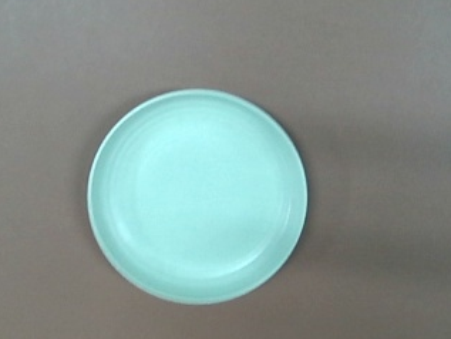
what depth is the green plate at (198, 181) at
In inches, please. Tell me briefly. The green plate at (198, 181) lies at roughly 20.4 inches from the camera.
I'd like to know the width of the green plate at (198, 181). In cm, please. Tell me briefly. The estimated width of the green plate at (198, 181) is 19.8 centimeters.
